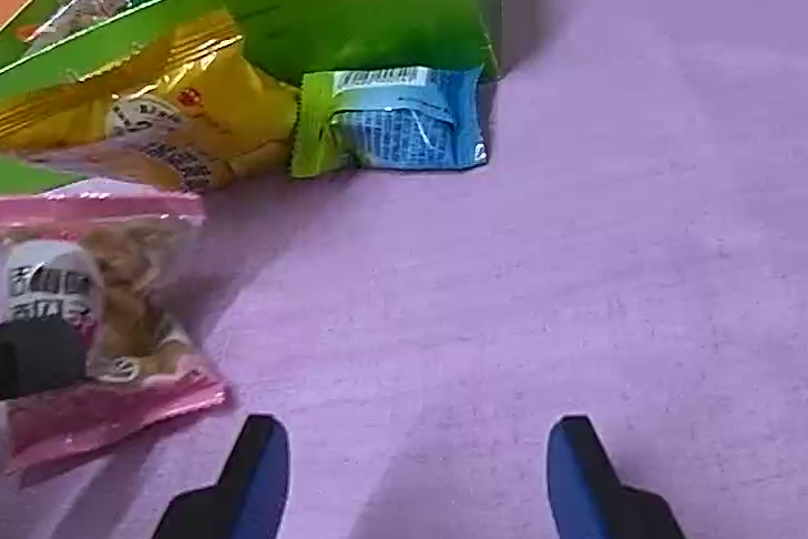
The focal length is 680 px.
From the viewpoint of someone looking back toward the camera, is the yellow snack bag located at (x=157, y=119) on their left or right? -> right
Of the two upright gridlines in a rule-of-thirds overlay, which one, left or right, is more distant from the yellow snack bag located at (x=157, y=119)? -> right
